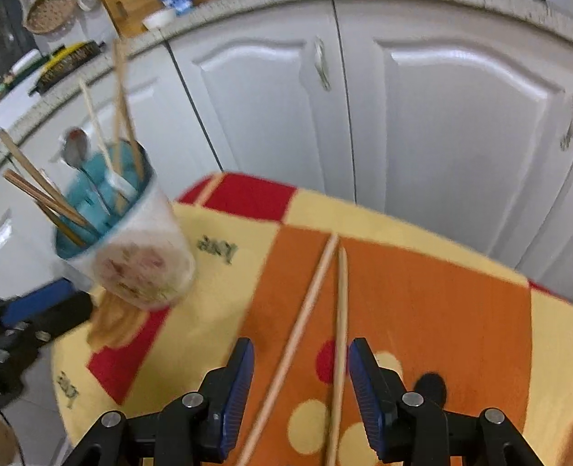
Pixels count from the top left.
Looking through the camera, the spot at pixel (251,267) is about 273 mm away.
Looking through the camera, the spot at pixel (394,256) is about 245 mm away.
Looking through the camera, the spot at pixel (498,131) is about 356 mm away.
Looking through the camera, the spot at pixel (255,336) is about 223 mm away.
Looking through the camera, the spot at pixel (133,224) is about 194 mm away.
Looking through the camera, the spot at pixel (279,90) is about 557 mm away.
